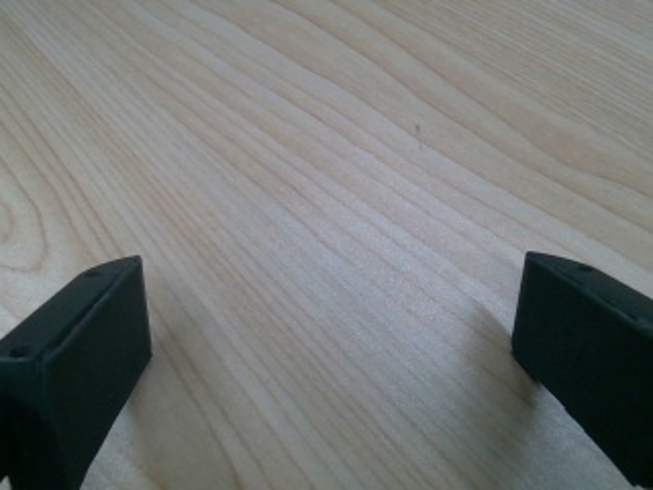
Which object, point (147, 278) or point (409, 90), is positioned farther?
point (409, 90)

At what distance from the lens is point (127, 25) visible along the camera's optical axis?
149 mm

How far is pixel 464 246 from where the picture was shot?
115 millimetres

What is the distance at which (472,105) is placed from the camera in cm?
14.0

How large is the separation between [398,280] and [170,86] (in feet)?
0.30

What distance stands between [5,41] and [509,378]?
0.18 metres

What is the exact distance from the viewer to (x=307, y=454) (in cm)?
8.9

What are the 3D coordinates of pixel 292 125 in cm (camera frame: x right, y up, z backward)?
(-1.0, 3.5, -13.1)

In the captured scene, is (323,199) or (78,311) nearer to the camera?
(78,311)

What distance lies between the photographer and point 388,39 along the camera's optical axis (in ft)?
0.50

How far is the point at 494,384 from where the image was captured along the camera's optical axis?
0.10 m

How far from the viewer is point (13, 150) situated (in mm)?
121

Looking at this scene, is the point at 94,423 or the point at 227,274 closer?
the point at 94,423

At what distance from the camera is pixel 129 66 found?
5.50 inches

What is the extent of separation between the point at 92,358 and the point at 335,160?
0.08m

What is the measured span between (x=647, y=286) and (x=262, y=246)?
0.10 meters

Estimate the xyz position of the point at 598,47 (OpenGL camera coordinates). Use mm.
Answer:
(92, 67, -156)

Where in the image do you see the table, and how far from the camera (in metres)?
(292,154), 0.126 metres
